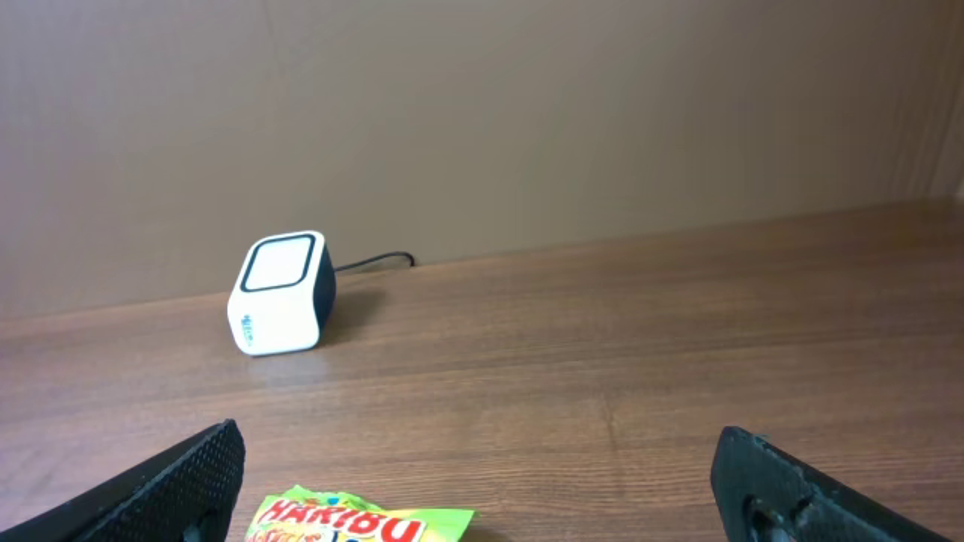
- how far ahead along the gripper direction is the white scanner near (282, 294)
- 0.356 m.
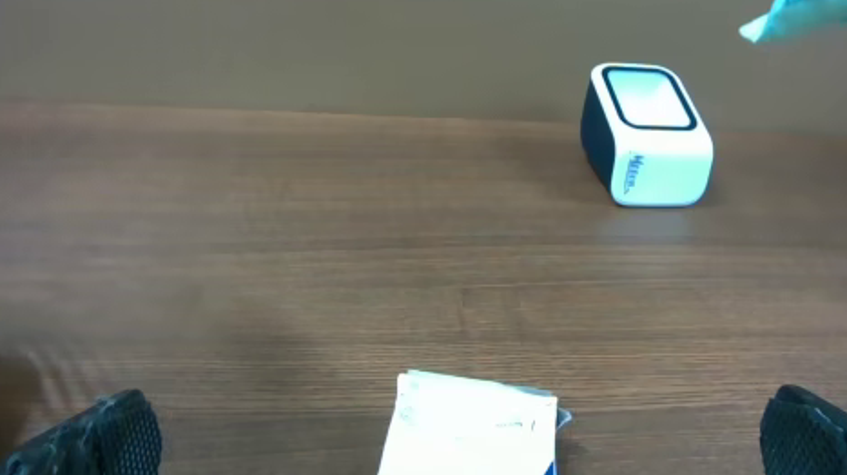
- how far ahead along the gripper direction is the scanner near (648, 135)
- 0.393 m.
